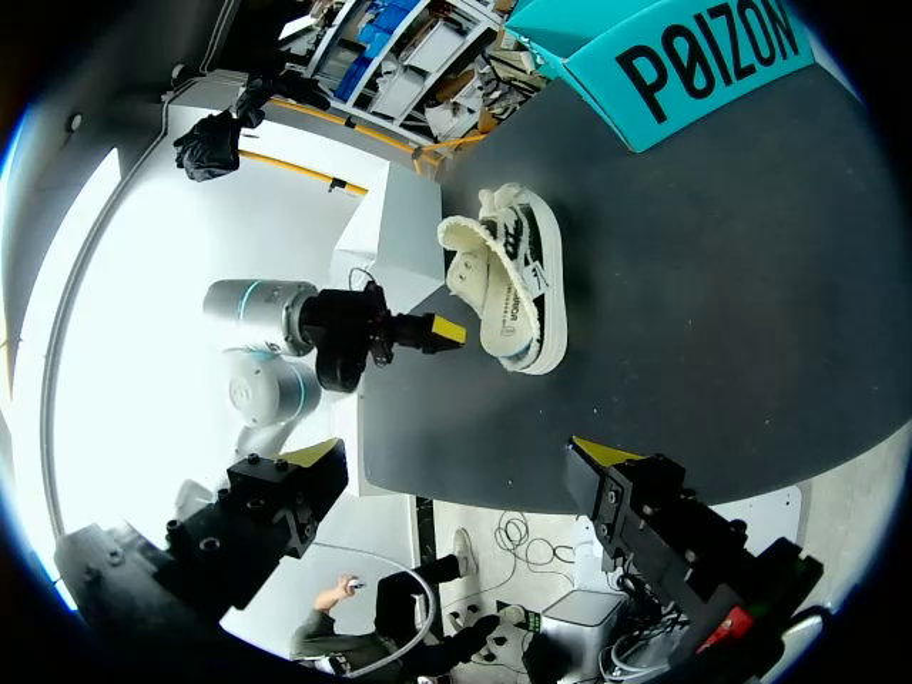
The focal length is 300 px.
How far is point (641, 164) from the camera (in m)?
0.261
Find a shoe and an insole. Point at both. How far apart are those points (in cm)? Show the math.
Shoe: pixel (510, 221), depth: about 32.3 cm
Insole: pixel (508, 331), depth: about 32.4 cm
Offset across the image: about 12.6 cm
Depth offset = 32.4 - 32.3 = 0.1 cm
Straight-line distance = sqrt(offset across the image^2 + depth offset^2) = sqrt(12.6^2 + 0.1^2) = 12.6 cm
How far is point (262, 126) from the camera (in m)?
1.381
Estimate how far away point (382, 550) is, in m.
1.452
